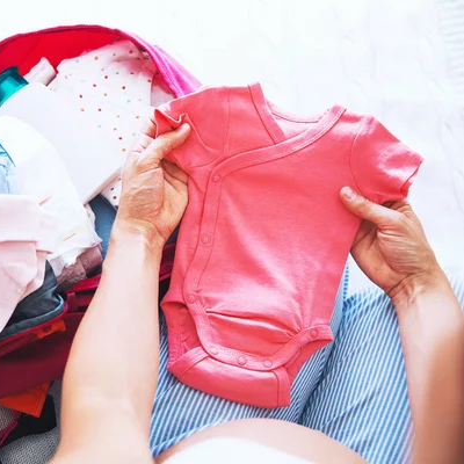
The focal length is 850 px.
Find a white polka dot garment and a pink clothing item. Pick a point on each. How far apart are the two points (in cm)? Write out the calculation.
White polka dot garment: at (110, 95), depth ≈ 117.0 cm
Pink clothing item: at (266, 234), depth ≈ 107.8 cm
Gap in the image plane ≈ 27.6 cm
Depth gap = 117.0 - 107.8 = 9.2 cm
Distance = √(gap in the image plane² + depth gap²) = √(27.6² + 9.2²) = 29.1 cm
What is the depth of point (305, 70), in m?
1.299
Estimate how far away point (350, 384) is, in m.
1.050
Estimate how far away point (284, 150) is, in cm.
106.5
